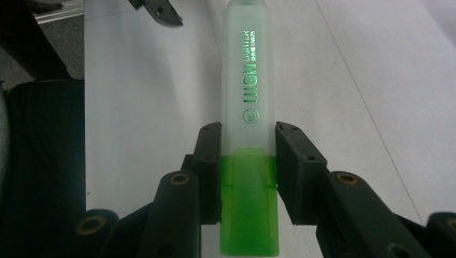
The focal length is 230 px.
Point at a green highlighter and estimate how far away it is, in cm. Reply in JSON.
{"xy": [248, 232], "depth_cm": 7.6}
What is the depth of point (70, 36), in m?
0.905
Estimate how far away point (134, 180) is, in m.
0.154
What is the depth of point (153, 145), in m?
0.161
